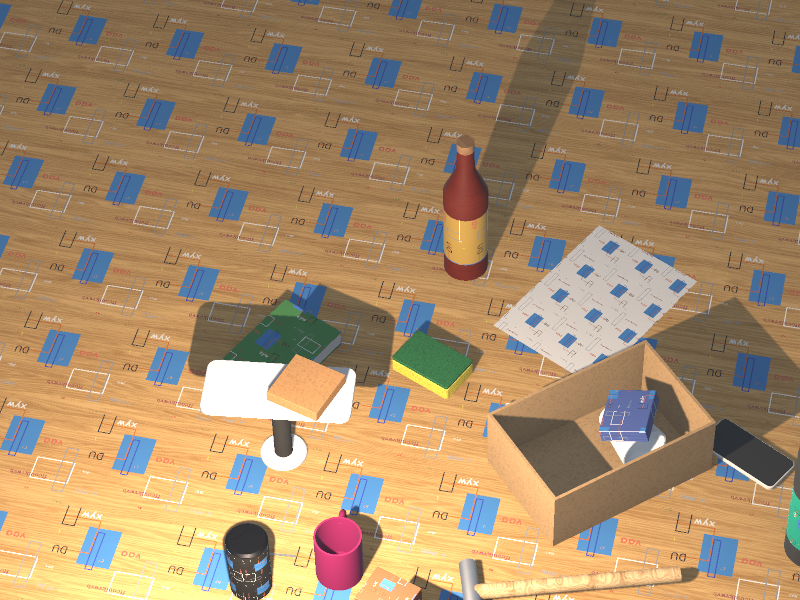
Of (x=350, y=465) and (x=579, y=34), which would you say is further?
(x=579, y=34)

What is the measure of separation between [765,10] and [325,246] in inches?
39.77

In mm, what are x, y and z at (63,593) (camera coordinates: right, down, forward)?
(-525, 458, 4021)

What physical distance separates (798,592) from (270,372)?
0.90 metres

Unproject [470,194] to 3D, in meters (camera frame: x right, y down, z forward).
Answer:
(0.117, -0.175, 4.287)

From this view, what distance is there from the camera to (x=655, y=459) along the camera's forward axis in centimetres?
404.5

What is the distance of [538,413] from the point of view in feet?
13.63

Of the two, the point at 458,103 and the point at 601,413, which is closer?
the point at 601,413

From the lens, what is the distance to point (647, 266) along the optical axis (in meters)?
4.45

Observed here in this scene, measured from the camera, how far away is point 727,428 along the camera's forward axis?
4199 millimetres

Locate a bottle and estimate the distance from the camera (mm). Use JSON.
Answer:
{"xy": [465, 216], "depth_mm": 4313}

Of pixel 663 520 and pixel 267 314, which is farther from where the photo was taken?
pixel 267 314

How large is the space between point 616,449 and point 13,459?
979mm

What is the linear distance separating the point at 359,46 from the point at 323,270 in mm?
566

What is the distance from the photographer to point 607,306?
4389mm

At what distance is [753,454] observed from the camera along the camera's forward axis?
4.16m

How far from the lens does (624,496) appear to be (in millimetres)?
4072

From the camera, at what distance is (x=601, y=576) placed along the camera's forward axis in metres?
3.99

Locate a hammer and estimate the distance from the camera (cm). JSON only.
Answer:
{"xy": [560, 583], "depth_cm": 398.5}
